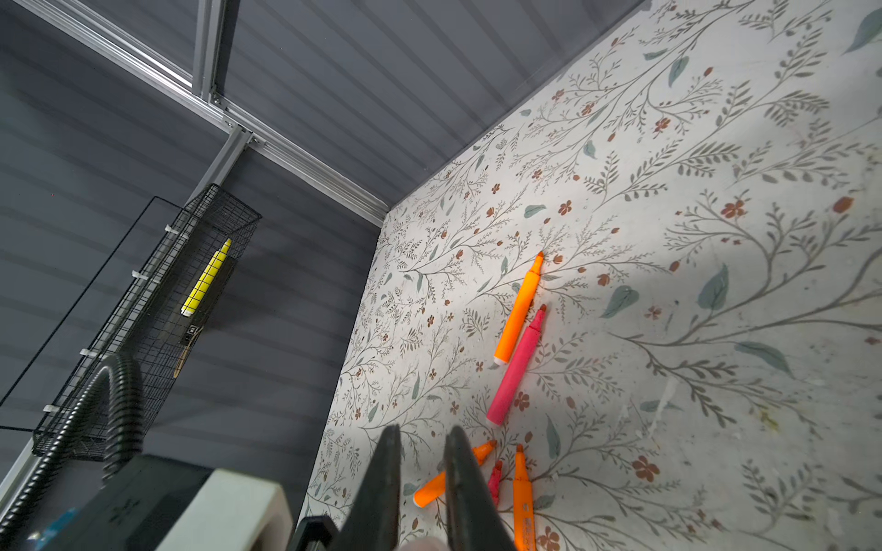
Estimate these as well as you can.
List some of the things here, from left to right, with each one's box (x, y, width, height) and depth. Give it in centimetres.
- black wire basket: [34, 185, 227, 276], 54.0 cm
- yellow marker: [181, 239, 51, 78], 44.2 cm
- pink marker: [486, 304, 60, 122], 30.0 cm
- orange marker: [494, 252, 50, 113], 32.1 cm
- orange marker: [513, 444, 23, 107], 23.9 cm

